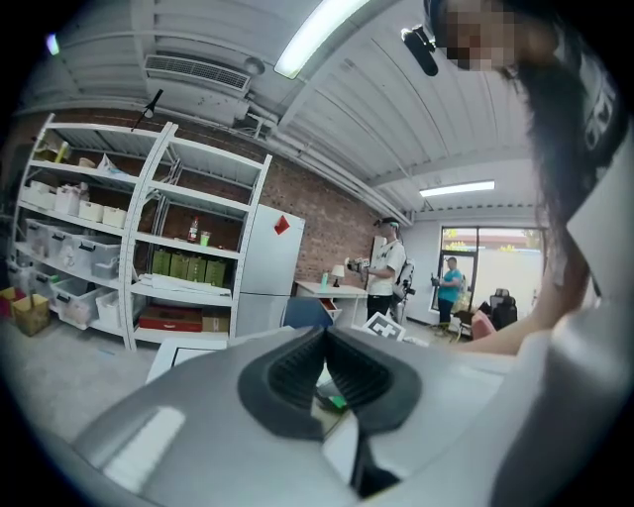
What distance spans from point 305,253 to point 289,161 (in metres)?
1.480

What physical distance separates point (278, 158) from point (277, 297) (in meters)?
1.953

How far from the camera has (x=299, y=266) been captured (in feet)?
7.623

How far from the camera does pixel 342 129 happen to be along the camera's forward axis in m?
1.707

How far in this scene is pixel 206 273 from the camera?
1238 millimetres

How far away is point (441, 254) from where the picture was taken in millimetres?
3371

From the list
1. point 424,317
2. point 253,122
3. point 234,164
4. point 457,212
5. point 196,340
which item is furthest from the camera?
point 424,317

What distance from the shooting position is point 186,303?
133.8 centimetres

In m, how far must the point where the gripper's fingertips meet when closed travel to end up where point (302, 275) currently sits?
2.297

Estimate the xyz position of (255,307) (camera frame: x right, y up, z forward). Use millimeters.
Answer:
(-656, -530, 1360)

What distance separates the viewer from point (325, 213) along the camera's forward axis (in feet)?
8.313

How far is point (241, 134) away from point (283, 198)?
1.068 meters

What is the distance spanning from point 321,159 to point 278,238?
1.340m

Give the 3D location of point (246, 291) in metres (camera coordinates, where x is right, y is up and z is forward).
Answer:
(-0.710, -0.355, 1.300)

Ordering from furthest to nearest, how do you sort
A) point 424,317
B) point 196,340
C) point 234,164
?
1. point 424,317
2. point 234,164
3. point 196,340

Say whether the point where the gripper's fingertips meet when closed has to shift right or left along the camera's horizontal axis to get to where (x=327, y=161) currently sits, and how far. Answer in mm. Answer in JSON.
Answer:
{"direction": "right", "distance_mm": 79}

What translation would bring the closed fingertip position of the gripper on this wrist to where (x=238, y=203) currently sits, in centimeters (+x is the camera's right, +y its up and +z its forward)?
(-72.7, 49.2, 104.8)

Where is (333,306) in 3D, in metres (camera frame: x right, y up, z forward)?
(0.158, -0.697, 1.912)

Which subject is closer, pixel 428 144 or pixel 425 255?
pixel 428 144

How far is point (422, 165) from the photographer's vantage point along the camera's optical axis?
6.313ft

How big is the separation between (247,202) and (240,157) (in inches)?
29.11

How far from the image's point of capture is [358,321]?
2542 mm

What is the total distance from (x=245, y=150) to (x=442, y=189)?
9.780 feet

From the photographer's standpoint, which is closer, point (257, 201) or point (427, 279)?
point (257, 201)

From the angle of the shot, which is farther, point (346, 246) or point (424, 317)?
point (424, 317)

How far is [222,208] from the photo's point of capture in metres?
1.322

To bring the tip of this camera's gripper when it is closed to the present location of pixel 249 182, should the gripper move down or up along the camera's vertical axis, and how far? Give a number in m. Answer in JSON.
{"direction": "up", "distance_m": 0.925}
